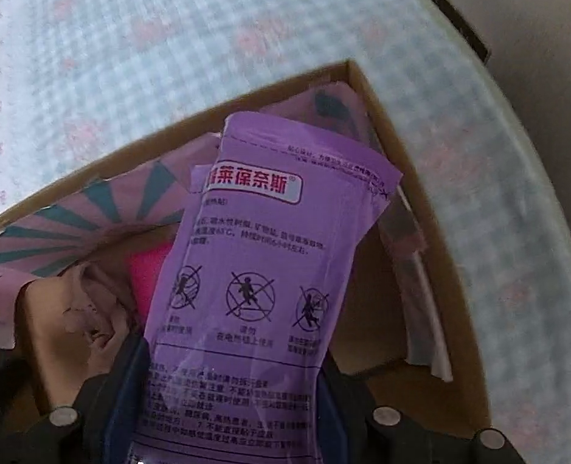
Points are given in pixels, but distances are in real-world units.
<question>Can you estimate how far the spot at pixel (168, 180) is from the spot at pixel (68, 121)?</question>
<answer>179 millimeters.</answer>
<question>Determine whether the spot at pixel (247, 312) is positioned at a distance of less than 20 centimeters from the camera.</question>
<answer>Yes.</answer>
